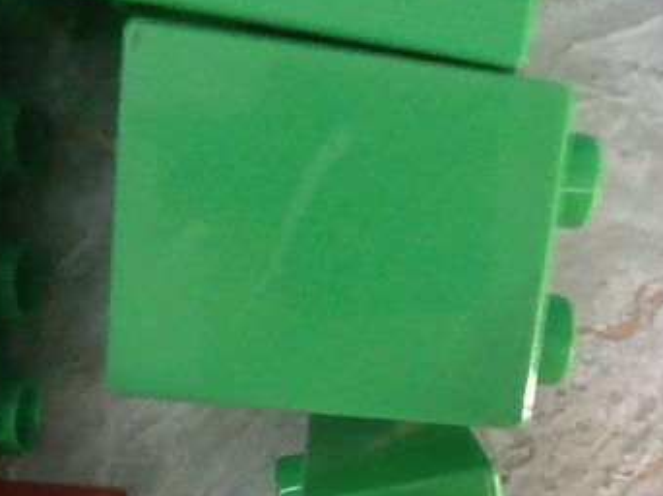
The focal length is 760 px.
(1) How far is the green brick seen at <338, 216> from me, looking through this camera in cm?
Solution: 6.6 cm
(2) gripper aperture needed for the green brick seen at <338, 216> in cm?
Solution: 3.8 cm
